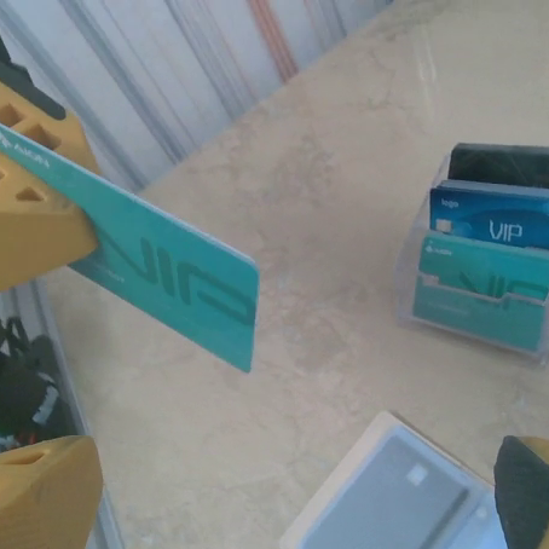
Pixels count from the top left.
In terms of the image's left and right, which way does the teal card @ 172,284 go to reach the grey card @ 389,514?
right
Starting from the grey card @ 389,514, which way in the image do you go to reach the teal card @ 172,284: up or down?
up
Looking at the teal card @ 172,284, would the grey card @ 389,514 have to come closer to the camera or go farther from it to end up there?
closer
